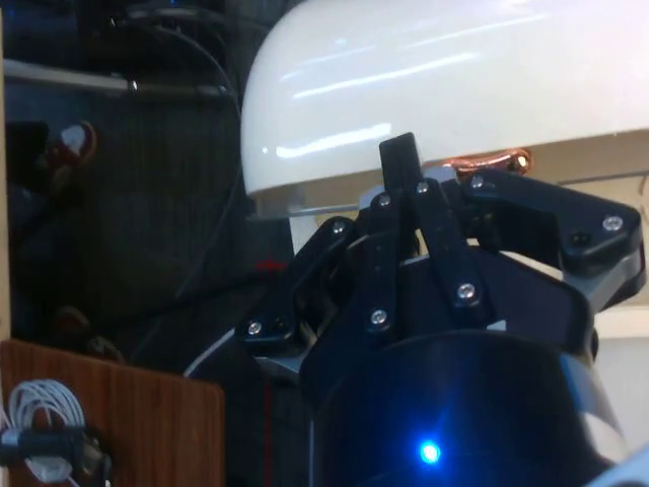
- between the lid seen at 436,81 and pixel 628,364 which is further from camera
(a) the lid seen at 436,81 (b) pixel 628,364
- (b) pixel 628,364
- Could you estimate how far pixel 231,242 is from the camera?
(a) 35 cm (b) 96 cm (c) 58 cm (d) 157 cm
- (d) 157 cm
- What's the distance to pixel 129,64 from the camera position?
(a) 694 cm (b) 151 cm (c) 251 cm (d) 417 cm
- (b) 151 cm
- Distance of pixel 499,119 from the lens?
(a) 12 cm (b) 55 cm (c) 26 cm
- (c) 26 cm
